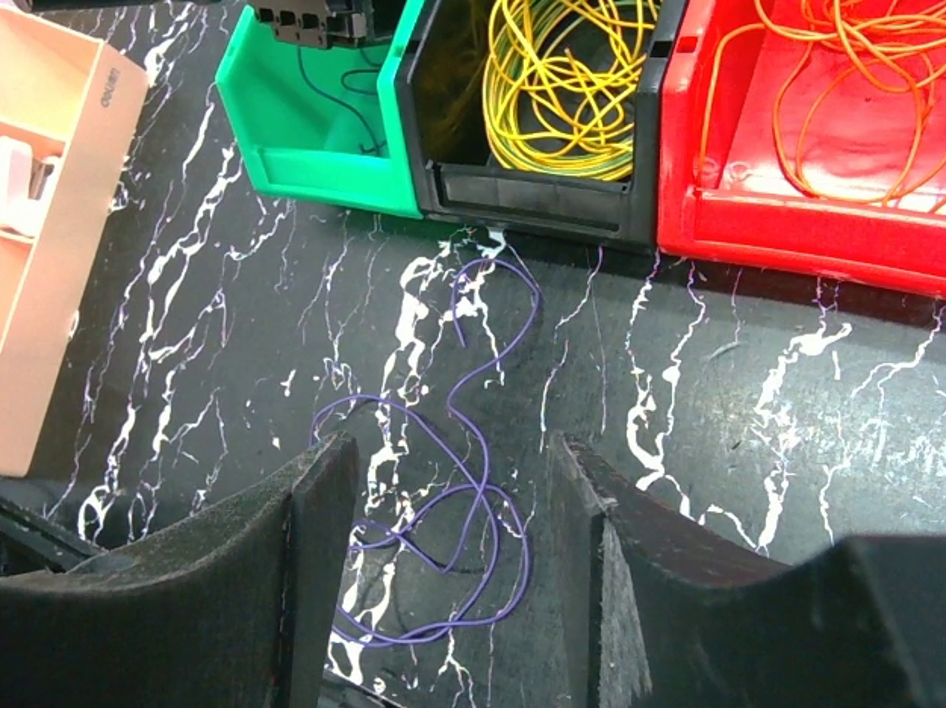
(1) The green plastic bin @ 318,120 - right of the hand or not? Yes or no?
Solution: no
(2) Under 0.098 m from my fingertips to the black bin @ 474,192? Yes or no?
Solution: no
(3) how far forward along the gripper's axis is the green plastic bin @ 318,120 relative to the finger tips
(in m) Roughly is fine.
Solution: 0.29 m
